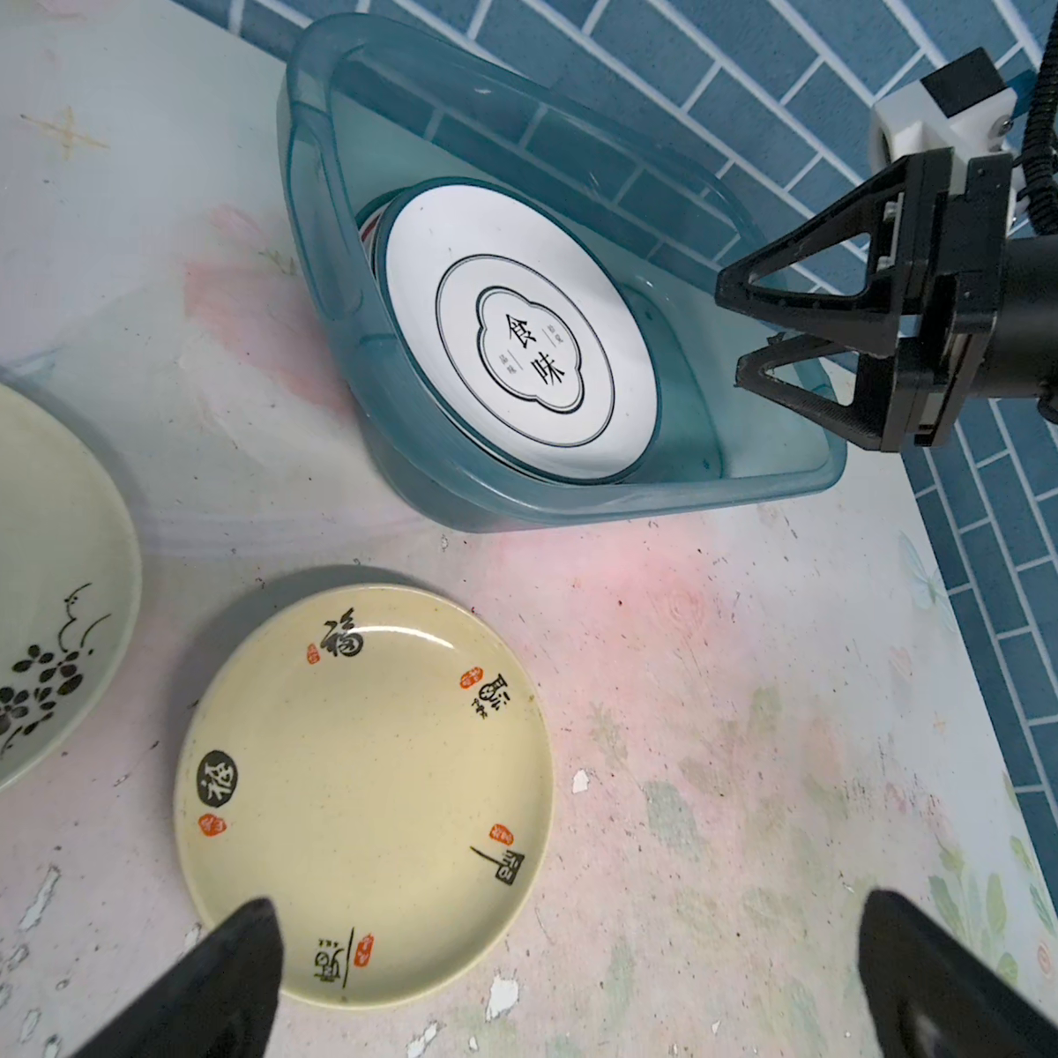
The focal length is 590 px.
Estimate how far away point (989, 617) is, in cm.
69.6
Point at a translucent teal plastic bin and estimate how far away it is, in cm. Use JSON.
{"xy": [399, 112], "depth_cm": 38.4}
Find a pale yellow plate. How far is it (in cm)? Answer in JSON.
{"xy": [364, 784], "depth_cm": 24.7}
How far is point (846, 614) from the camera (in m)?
0.522
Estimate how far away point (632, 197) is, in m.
0.465
